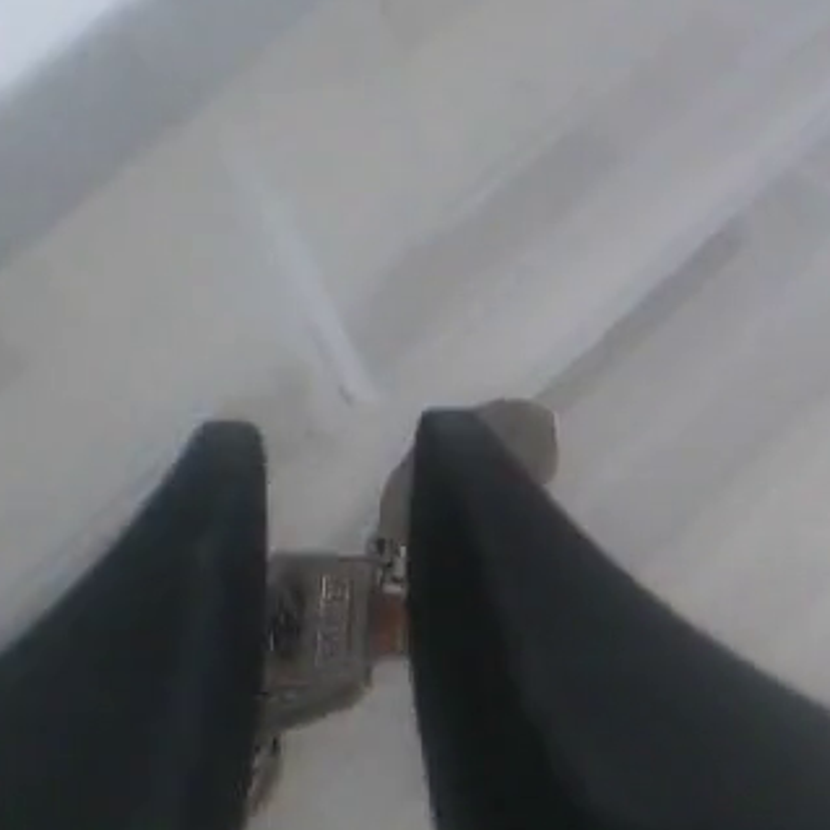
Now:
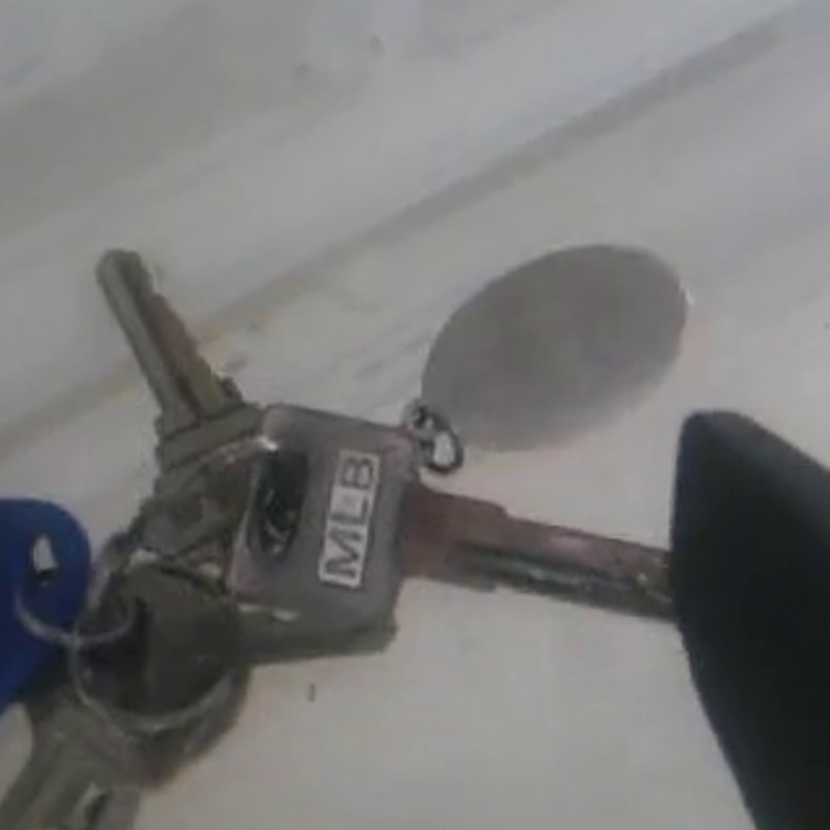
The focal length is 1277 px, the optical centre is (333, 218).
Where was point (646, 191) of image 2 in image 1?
[738, 501]
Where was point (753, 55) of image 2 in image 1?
[800, 352]
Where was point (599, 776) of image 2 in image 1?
out of view
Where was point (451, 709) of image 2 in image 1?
out of view
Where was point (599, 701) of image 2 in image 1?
out of view
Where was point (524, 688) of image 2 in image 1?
out of view
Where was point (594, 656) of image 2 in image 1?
out of view
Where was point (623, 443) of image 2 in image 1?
hidden
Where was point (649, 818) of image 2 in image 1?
out of view
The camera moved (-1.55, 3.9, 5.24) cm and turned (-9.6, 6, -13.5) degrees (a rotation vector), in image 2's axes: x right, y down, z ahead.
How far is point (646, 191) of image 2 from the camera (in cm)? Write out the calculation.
Same point in image 1: (738, 501)
Lens distortion: small
Without the rotation = (738, 501) rotated by (9.6, -6, 13.5) degrees = (539, 347)
Disparity in y = 347 − 191 = 156 px
Pixels from centre = 347 − 218 = 129 px
Depth = (focal length × move down − pixels from centre × move ahead) ÷ disparity = (1277 × 3.9 − 129 × 5.24) ÷ 156 = (4980.3 − 675.96) ÷ 156 = 4304.34 ÷ 156 = 27.6 cm
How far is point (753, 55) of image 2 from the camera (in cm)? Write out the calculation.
Same point in image 1: (800, 352)
Lens distortion: small
Without the rotation = (800, 352) rotated by (9.6, -6, 13.5) degrees = (633, 224)
Disparity in y = 224 − 55 = 169 px
Pixels from centre = 224 − 218 = 6 px
Depth = (focal length × move down − pixels from centre × move ahead) ÷ disparity = (1277 × 3.9 − 6 × 5.24) ÷ 169 = (4980.3 − 31.44) ÷ 169 = 4948.86 ÷ 169 = 29.3 cm
